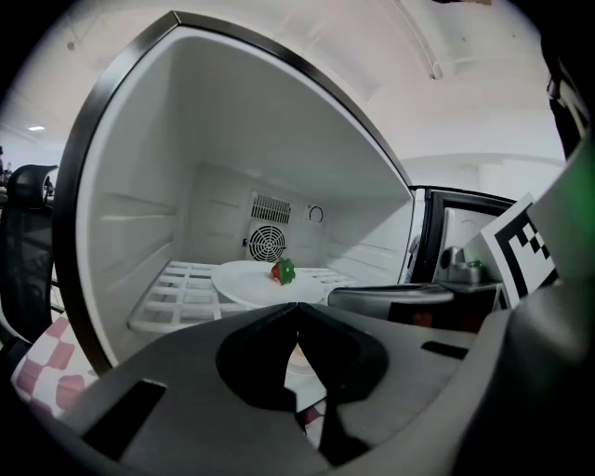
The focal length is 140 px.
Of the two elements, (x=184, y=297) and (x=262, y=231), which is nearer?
(x=184, y=297)

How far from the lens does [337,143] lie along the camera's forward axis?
0.135m

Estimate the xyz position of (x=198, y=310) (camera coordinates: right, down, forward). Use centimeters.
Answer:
(-8.7, 6.5, 10.0)

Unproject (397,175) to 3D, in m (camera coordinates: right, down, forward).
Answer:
(0.142, -0.088, 0.166)

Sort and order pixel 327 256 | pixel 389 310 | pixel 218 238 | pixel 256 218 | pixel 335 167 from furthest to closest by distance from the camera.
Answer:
pixel 327 256 > pixel 256 218 > pixel 218 238 > pixel 335 167 > pixel 389 310

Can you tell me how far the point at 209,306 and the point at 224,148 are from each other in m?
0.203

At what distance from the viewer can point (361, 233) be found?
30.4 cm

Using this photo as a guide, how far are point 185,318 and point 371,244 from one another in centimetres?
32.0

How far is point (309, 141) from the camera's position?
5.53 inches

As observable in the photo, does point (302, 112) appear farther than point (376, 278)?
No

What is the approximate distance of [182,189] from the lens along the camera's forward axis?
177 mm

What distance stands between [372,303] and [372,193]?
8.92 inches

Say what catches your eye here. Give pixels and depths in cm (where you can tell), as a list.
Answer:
- white plate (246, 280)
- pale slatted shelf (178, 289): 11.8 cm
- round fan grille (267, 244): 28.5 cm

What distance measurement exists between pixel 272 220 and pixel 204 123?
0.696 feet

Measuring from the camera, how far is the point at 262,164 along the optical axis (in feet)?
0.692

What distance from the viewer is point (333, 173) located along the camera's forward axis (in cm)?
20.5

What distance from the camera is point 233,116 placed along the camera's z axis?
108 mm

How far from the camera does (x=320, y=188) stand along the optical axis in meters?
0.280
